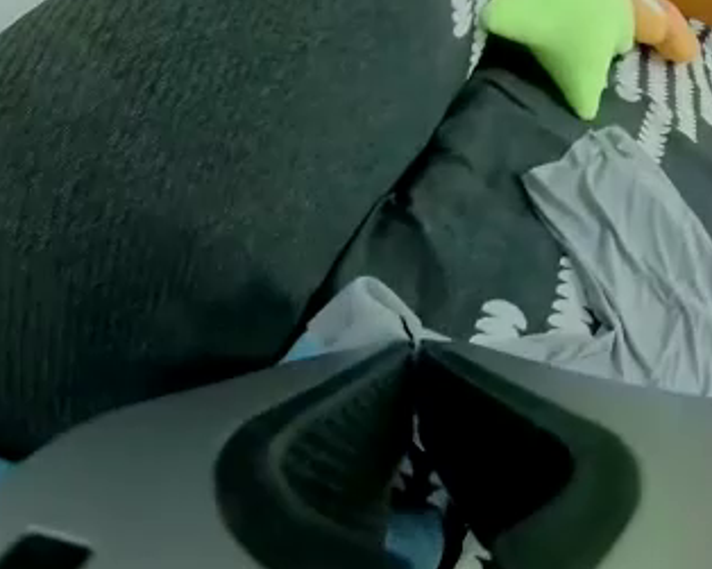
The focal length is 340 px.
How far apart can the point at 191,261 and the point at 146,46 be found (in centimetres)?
11.5

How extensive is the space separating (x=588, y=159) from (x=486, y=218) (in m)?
0.174

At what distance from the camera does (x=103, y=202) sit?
13.9cm

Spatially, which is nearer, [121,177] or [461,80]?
[121,177]

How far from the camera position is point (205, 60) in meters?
0.140

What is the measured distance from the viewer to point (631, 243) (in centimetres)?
33.6

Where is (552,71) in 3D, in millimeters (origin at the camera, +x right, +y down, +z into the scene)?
(296, -311, 396)

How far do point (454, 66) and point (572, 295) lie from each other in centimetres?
30.7

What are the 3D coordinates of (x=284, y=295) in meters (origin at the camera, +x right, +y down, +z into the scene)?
(-0.056, 0.010, 0.282)

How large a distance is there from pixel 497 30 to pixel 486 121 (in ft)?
0.420

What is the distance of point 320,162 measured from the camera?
0.244 metres

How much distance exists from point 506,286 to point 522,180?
0.476 ft

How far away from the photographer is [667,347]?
29.7cm

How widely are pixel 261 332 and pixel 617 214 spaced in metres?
0.414

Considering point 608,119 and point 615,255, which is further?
point 608,119

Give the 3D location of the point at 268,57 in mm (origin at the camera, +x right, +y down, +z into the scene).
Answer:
(-53, -122, 163)

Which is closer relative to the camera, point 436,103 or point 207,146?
point 207,146

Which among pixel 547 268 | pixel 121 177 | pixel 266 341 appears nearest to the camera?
pixel 121 177

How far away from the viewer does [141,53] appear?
0.119 meters

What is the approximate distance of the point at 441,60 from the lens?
314mm

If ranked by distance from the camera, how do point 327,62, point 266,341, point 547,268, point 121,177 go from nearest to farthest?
point 121,177, point 327,62, point 266,341, point 547,268

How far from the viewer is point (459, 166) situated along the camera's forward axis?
1.297ft

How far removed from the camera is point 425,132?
37.7cm
